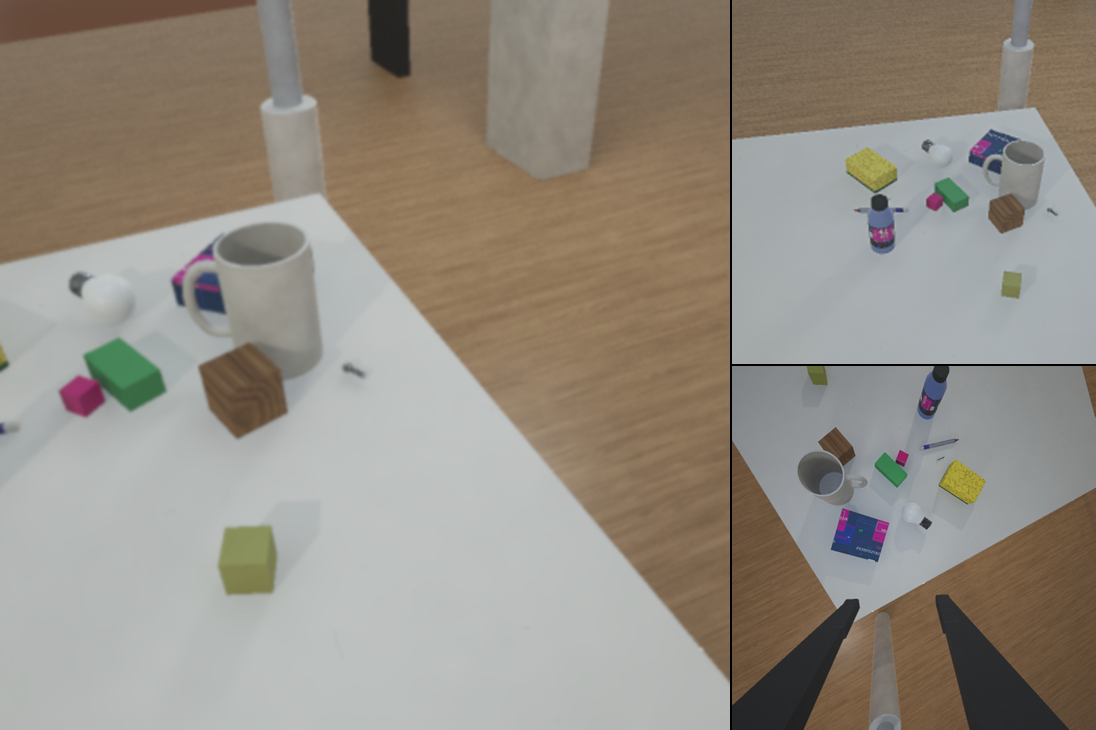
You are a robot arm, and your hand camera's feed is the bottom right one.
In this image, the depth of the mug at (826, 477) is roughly 41.0 cm.
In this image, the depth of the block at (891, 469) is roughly 41.4 cm.
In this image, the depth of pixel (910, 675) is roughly 115.9 cm.
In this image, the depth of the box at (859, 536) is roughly 40.8 cm.
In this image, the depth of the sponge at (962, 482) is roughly 43.6 cm.
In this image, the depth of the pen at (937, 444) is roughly 44.5 cm.
